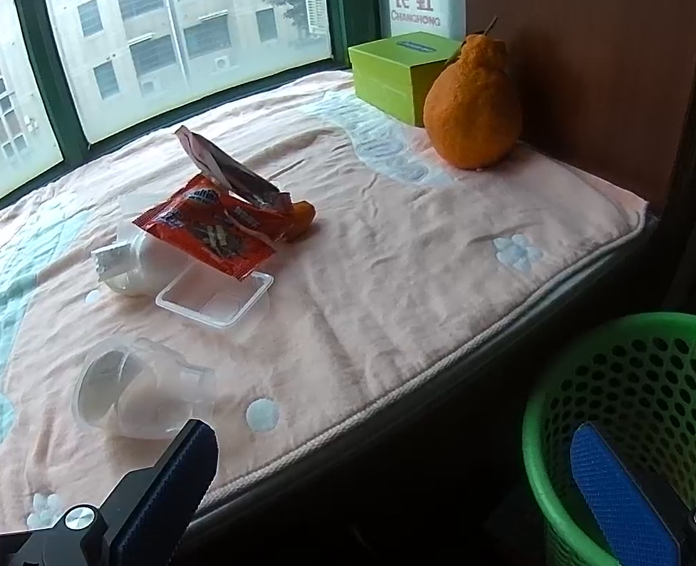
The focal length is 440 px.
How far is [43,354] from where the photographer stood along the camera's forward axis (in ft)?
1.12

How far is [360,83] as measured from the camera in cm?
66.3

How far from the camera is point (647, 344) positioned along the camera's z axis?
1.116 ft

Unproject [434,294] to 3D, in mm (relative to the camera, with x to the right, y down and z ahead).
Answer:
(64, 8, 319)

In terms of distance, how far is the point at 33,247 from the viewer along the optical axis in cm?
51.1

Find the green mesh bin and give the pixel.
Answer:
(676,431)

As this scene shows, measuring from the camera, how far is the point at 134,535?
0.220 feet

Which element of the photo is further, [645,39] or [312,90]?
[312,90]

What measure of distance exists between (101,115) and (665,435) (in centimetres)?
103.8

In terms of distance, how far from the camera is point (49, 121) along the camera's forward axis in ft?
2.13

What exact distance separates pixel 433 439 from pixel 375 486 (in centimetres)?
5.6

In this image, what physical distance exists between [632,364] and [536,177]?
0.701 feet

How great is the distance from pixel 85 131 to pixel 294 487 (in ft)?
2.63

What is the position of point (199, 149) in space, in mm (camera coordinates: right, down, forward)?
(-132, -117, 359)

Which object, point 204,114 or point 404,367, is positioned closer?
point 404,367

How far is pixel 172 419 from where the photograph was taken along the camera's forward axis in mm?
269

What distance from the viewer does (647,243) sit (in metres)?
0.36
